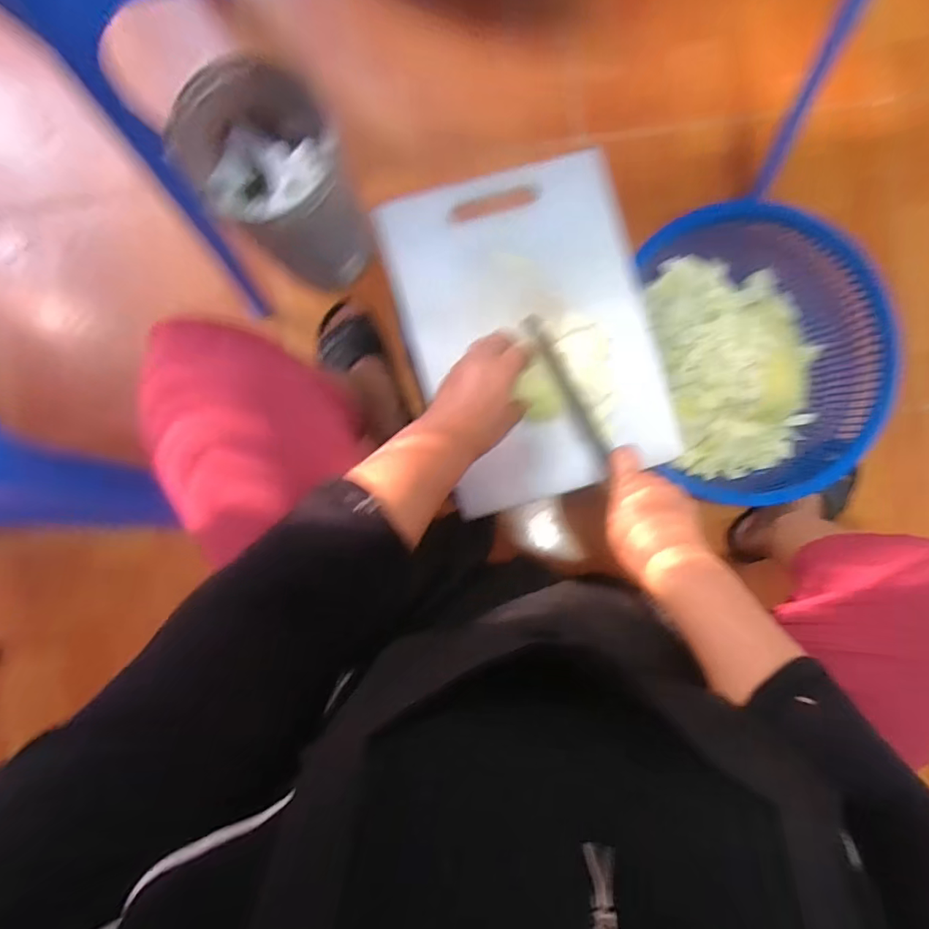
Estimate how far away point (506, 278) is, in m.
0.548
